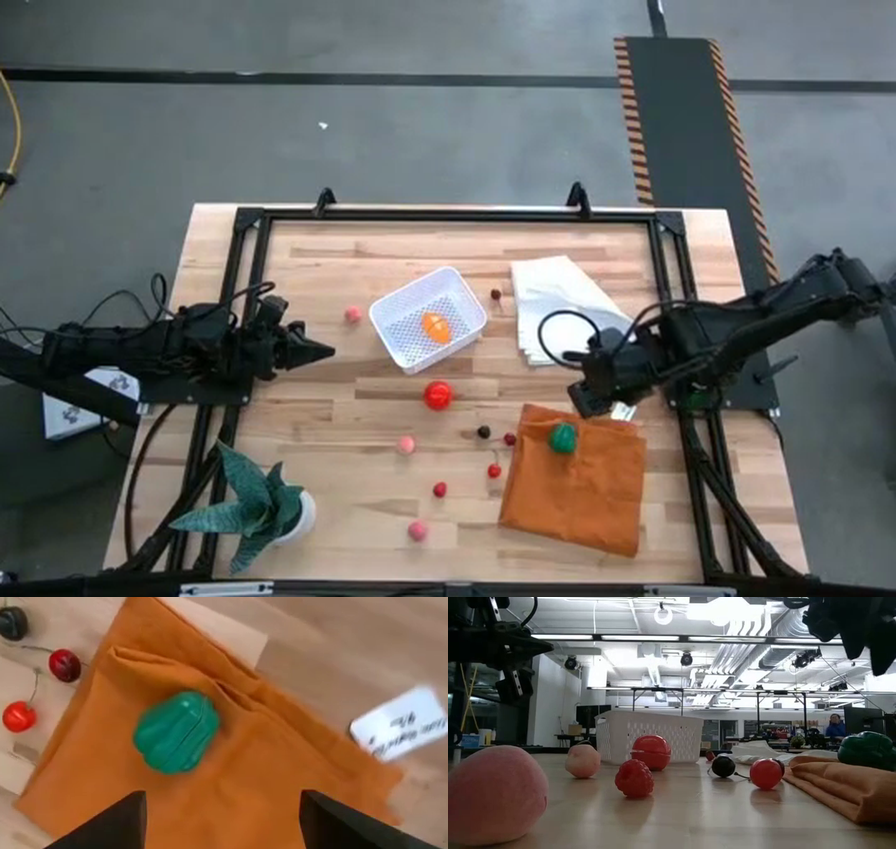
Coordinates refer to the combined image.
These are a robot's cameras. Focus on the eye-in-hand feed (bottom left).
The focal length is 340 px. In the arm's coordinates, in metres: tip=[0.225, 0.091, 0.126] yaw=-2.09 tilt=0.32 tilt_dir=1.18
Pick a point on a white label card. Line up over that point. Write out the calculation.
White label card: at (400, 723)
Where the gripper would land: (274, 700)
Error right in the picture ≈ 0.079 m
Error up in the picture ≈ -0.010 m
Picture right, in the arm's axes = (cos(yaw), sin(yaw)) = (cos(-2.09), sin(-2.09)) = (-0.496, -0.868)
Picture up, in the arm's axes = (-sin(yaw), cos(yaw)) = (0.868, -0.496)
Move = error right × picture right + error up × picture up = 0.079 × (-0.496, -0.868) + (-0.010) × (0.868, -0.496) = (-0.048, -0.064) m
Goal = tip + move = (0.225, 0.091) + (-0.048, -0.064) = (0.177, 0.027) m
Length of the move = √((-0.048)² + (-0.064)²) = 0.080 m
Lined up before the move (within 0.02 m)? 0.080 ≥ 0.02, so no
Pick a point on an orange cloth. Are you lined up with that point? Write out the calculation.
Orange cloth: at (210, 818)
Where the gripper would land: (274, 700)
Error right in the picture ≈ -0.041 m
Error up in the picture ≈ -0.099 m
Picture right, in the arm's axes = (cos(yaw), sin(yaw)) = (cos(-2.09), sin(-2.09)) = (-0.496, -0.868)
Picture up, in the arm's axes = (-sin(yaw), cos(yaw)) = (0.868, -0.496)
Move = error right × picture right + error up × picture up = -0.041 × (-0.496, -0.868) + (-0.099) × (0.868, -0.496) = (-0.066, 0.085) m
Goal = tip + move = (0.225, 0.091) + (-0.066, 0.085) = (0.159, 0.176) m
Length of the move = √((-0.066)² + 0.085²) = 0.108 m
Lined up (within 0.02 m)? 0.108 ≥ 0.02, so no
